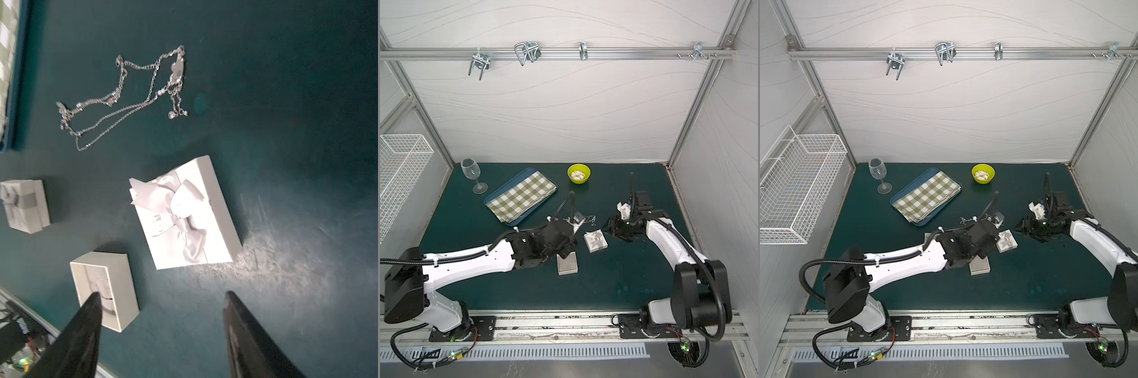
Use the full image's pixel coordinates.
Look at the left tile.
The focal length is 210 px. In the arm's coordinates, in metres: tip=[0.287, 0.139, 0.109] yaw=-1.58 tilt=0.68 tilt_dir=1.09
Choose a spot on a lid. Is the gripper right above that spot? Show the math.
Lid: at (186, 216)
Where the gripper would land: (219, 244)
Error right in the image ≈ -0.026 m
Error up in the image ≈ 0.016 m
Image right, in the arm's axes = (cos(yaw), sin(yaw)) = (cos(-1.58), sin(-1.58)) = (-0.009, -1.000)
Image up, in the arm's axes = (-sin(yaw), cos(yaw)) = (1.000, -0.009)
Move = error right * image right + error up * image up = -0.026 * (-0.009, -1.000) + 0.016 * (1.000, -0.009) = (0.016, 0.026) m
Target = tip + move = (0.287, 0.139) + (0.016, 0.026) = (0.303, 0.165) m
Length of the move = sqrt(0.016^2 + 0.026^2) = 0.031 m
Lined up (within 0.02 m)? 0.031 >= 0.02, so no
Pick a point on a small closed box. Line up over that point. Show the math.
Small closed box: at (26, 209)
Where the gripper would land: (219, 244)
Error right in the image ≈ -0.292 m
Error up in the image ≈ -0.024 m (measured parallel to the ground, though from here the point appears above the landing spot)
Image right, in the arm's axes = (cos(yaw), sin(yaw)) = (cos(-1.58), sin(-1.58)) = (-0.009, -1.000)
Image up, in the arm's axes = (-sin(yaw), cos(yaw)) = (1.000, -0.009)
Move = error right * image right + error up * image up = -0.292 * (-0.009, -1.000) + (-0.024) * (1.000, -0.009) = (-0.021, 0.292) m
Target = tip + move = (0.287, 0.139) + (-0.021, 0.292) = (0.266, 0.431) m
Length of the move = sqrt((-0.021)^2 + 0.292^2) = 0.293 m
Lined up to begin with (within 0.02 m)? 0.293 >= 0.02, so no
